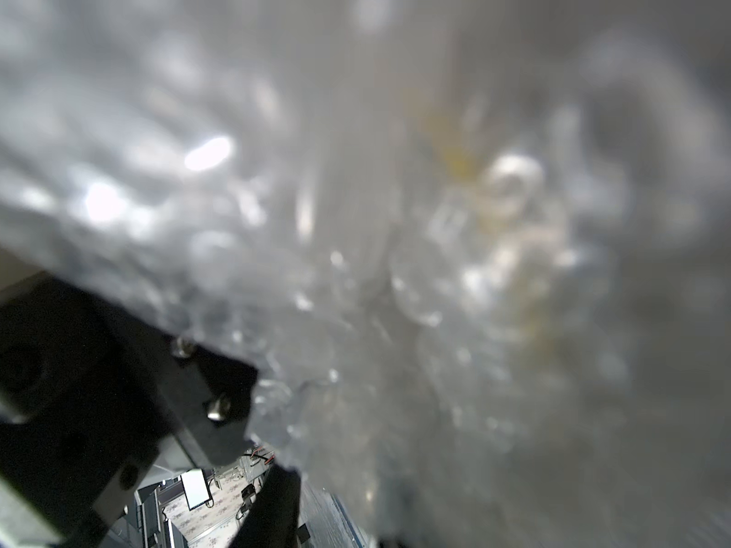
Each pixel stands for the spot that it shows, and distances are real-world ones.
distance point (20, 333) to point (84, 443): 27 mm
point (389, 513)–point (207, 372) distance: 55 mm
point (20, 333) compared to point (152, 460), nearer: point (20, 333)
